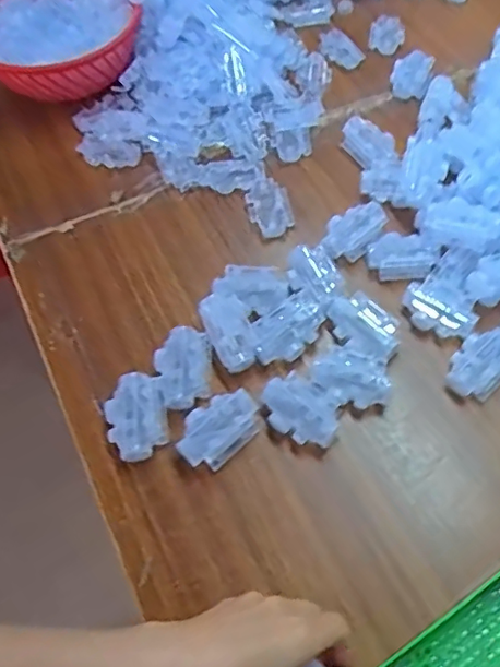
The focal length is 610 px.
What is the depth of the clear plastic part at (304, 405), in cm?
51.7
